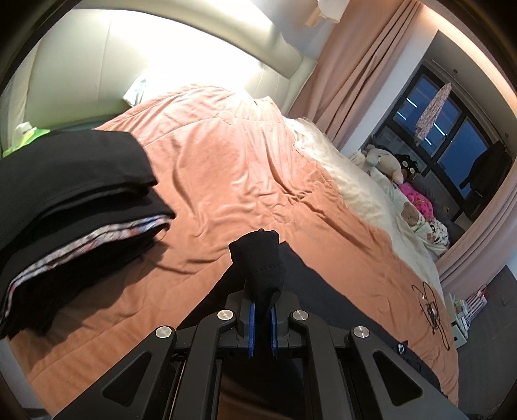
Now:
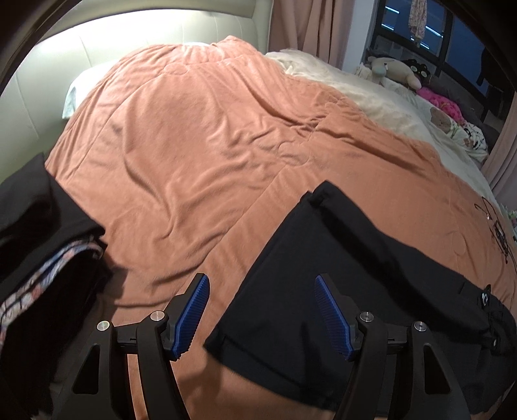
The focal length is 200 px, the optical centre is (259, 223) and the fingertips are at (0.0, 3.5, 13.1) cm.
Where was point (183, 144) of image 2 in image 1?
[215, 179]
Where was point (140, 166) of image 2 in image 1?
[186, 182]
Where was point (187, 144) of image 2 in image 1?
[218, 181]
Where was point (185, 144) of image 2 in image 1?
[217, 180]
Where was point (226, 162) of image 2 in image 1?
[239, 204]
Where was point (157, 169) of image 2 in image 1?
[195, 188]
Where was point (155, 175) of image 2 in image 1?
[193, 192]
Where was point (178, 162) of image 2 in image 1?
[209, 191]
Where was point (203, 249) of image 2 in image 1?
[218, 252]
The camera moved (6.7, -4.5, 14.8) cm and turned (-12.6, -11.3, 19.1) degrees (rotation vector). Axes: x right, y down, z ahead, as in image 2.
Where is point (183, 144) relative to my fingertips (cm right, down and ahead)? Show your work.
Same point in image 1: (215, 179)
Lens distortion: too large to triangulate
Estimated depth ≈ 29.8 cm
Right of the camera ≈ -12.8 cm
Down from the camera ≈ -13.1 cm
From the fingertips = (right, down, depth) − fingertips = (-12.8, -13.1, 29.8) − (0.0, 3.5, 13.1) = (-12.8, -16.6, 16.7) cm
Would closing now pinch that exact spot? no
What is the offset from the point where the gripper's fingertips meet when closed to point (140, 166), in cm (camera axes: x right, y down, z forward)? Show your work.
Same point in image 1: (186, 182)
Lens distortion: too large to triangulate
Estimated depth ≈ 25.5 cm
Right of the camera ≈ -18.1 cm
Down from the camera ≈ -8.6 cm
From the fingertips = (right, down, depth) − fingertips = (-18.1, -8.6, 25.5) − (0.0, 3.5, 13.1) = (-18.1, -12.1, 12.4) cm
Would closing now pinch that exact spot? no
